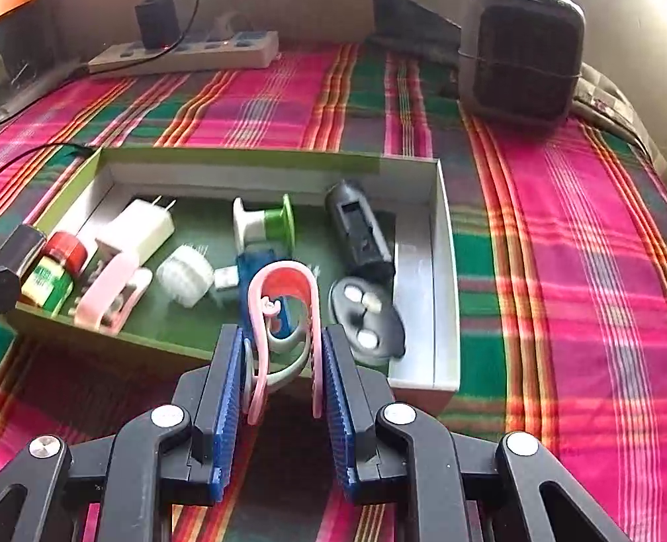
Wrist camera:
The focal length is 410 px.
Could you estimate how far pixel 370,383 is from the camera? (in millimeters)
approx. 93 mm

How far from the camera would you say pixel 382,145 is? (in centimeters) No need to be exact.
approx. 32 cm

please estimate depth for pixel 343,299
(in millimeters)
approx. 188 mm

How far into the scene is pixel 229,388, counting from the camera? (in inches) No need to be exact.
approx. 4 in

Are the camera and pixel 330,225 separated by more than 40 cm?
nope

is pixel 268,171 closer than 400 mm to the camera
yep

